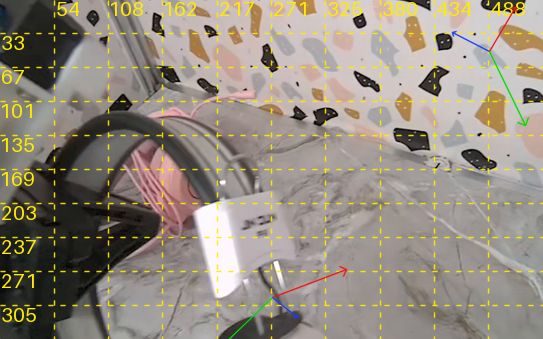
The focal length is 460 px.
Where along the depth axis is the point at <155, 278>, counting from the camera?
about 58.1 centimeters
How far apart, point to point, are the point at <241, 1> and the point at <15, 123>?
about 54.3 centimeters
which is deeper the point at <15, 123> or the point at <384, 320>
the point at <384, 320>
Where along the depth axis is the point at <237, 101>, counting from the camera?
about 84.0 centimeters
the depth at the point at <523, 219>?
about 52.0 centimeters
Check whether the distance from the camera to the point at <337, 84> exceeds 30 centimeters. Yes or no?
yes
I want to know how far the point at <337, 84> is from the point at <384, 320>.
about 35.2 centimeters
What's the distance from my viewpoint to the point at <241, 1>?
about 71.5 centimeters
